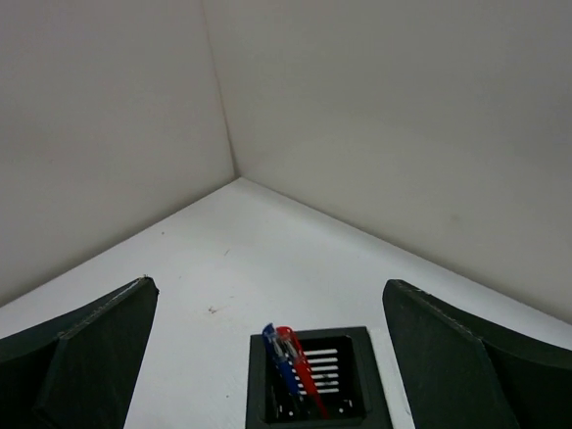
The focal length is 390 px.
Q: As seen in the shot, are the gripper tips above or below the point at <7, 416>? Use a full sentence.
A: In the shot, the gripper tips are above the point at <7, 416>.
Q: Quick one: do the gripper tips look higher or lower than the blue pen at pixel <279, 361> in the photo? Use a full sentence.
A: In the photo, the gripper tips appear higher than the blue pen at pixel <279, 361>.
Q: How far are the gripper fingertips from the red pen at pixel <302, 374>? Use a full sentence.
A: Distance from the claw tips to the red pen at pixel <302, 374> is estimated at 21.6 cm.
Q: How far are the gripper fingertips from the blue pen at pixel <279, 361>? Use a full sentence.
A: Distance from the claw tips to the blue pen at pixel <279, 361> is estimated at 20.7 cm.
